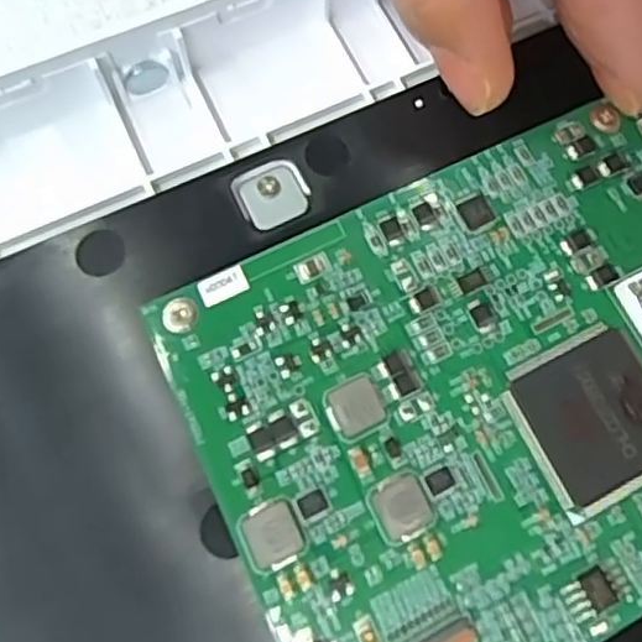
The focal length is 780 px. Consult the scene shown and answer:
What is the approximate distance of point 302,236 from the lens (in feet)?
0.41

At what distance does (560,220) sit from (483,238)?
1.4 centimetres

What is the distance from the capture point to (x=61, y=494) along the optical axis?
0.390ft

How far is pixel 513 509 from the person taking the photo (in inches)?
4.57

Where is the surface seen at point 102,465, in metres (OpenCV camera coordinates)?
(-0.031, 0.020, 0.120)

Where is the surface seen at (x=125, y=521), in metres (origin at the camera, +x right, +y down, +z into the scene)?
(-0.027, 0.027, 0.118)

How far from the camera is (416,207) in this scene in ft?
0.41

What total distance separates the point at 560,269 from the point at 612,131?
28 mm

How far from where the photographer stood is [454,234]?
12.5cm

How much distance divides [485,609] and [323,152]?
74 mm

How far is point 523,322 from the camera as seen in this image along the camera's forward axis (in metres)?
0.12

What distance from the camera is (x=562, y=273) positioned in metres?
0.12

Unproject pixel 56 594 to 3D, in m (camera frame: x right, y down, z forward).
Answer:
(-0.036, 0.036, 0.116)

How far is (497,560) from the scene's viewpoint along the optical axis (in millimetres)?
115

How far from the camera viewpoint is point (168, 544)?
0.12 metres

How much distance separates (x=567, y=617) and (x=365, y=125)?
0.268ft

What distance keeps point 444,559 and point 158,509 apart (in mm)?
41
